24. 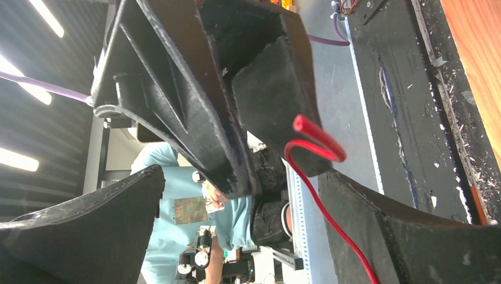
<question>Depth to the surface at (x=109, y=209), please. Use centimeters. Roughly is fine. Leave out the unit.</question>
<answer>9</answer>
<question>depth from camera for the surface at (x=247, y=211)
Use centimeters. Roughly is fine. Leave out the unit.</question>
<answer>105</answer>
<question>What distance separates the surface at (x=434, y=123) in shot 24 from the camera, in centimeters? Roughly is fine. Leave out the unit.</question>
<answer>29</answer>
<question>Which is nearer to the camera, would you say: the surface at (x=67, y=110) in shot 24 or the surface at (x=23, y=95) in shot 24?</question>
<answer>surface at (x=23, y=95) in shot 24</answer>
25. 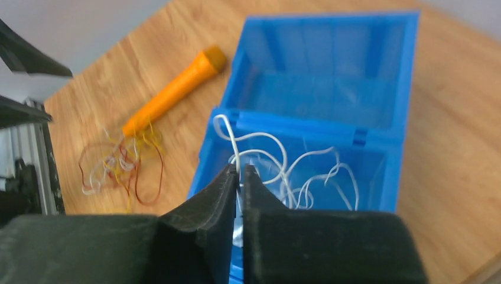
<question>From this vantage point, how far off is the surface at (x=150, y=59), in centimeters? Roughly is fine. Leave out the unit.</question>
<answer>55</answer>
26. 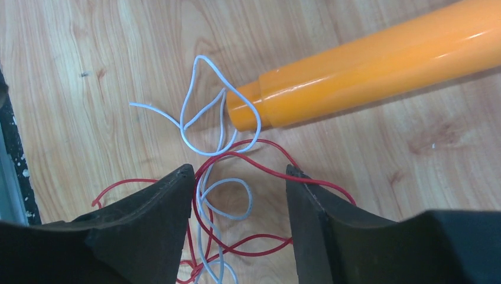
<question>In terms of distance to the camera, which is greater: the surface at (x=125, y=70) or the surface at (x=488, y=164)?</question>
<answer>surface at (x=125, y=70)</answer>
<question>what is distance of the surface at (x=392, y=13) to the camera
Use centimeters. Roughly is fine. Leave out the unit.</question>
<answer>14</answer>
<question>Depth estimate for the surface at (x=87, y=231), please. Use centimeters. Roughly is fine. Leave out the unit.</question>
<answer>5</answer>
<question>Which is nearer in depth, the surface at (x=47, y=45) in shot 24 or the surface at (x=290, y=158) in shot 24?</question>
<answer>surface at (x=290, y=158) in shot 24</answer>
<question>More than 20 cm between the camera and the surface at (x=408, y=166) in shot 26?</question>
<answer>nope</answer>
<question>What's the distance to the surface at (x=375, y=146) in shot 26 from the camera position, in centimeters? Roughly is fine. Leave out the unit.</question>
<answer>15</answer>
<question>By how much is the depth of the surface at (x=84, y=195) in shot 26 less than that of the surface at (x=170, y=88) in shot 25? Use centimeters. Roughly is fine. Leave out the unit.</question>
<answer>26</answer>
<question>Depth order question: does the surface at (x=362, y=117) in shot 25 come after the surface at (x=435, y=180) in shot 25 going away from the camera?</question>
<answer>yep</answer>
